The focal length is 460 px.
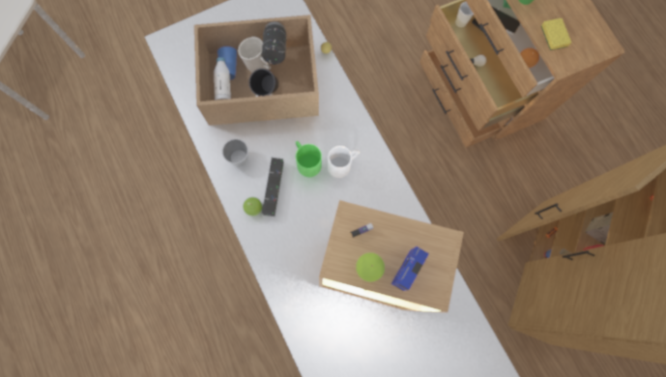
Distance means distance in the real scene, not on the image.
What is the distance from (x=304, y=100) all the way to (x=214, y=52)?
44.9 cm

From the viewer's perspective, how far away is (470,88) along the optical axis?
194.6 cm

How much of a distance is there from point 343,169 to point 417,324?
0.55 meters

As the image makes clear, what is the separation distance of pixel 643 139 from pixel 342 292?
1.85 m

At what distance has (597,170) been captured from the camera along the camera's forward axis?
2.31 meters

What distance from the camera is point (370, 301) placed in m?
1.49

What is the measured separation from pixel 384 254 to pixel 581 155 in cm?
176.8

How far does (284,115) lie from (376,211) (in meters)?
0.73

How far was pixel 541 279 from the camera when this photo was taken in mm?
1948

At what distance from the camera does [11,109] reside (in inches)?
90.69

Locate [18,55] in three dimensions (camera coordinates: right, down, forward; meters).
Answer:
(-1.674, -0.708, 2.381)

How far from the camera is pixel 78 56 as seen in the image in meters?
2.39

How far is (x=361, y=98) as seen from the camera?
7.774ft

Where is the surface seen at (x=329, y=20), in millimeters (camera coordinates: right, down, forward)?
(-22, -908, 2478)

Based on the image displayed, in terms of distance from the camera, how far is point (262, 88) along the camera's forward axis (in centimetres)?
155.4

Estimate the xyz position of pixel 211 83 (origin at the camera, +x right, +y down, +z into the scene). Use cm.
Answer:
(-44.9, -38.6, 167.1)

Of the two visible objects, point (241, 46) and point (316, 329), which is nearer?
point (316, 329)

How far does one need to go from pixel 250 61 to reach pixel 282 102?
191mm

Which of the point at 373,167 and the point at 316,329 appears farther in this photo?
the point at 373,167

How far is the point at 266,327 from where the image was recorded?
2.08m

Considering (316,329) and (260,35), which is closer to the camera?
(316,329)
